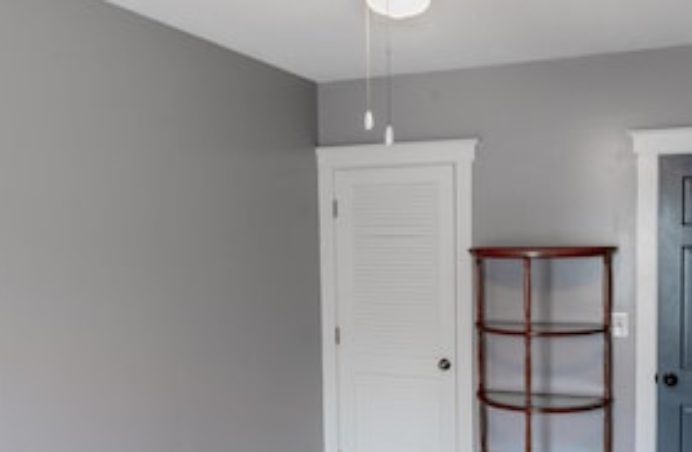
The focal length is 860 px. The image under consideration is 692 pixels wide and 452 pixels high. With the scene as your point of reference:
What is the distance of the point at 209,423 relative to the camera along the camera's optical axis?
3.79 metres

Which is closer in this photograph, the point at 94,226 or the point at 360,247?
the point at 94,226

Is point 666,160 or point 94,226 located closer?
point 94,226

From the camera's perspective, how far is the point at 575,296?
172 inches

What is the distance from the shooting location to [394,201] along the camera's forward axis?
4756mm

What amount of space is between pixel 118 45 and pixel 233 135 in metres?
0.88

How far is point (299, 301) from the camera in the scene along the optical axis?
4668 mm

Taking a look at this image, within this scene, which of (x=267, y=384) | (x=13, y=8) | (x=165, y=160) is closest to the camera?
(x=13, y=8)

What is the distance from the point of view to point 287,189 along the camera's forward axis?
458 centimetres

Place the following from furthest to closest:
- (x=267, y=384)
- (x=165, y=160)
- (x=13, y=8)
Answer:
1. (x=267, y=384)
2. (x=165, y=160)
3. (x=13, y=8)

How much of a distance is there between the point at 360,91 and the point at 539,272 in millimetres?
1385

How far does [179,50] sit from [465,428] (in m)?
2.44

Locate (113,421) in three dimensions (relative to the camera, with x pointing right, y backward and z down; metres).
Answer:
(-0.90, -3.20, 0.75)

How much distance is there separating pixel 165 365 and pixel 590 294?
2138 mm

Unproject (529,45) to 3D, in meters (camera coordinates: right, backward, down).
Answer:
(0.83, -4.11, -0.81)

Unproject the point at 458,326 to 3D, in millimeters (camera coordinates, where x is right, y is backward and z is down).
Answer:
(596, -4605, 542)

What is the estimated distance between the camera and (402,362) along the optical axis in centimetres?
475

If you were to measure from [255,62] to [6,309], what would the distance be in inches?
78.7

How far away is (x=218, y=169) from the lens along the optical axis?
3.97 m

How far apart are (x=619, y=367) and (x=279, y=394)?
171 cm

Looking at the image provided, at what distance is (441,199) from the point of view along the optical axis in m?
4.65

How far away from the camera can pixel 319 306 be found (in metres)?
4.90

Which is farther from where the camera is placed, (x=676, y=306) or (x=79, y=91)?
(x=676, y=306)
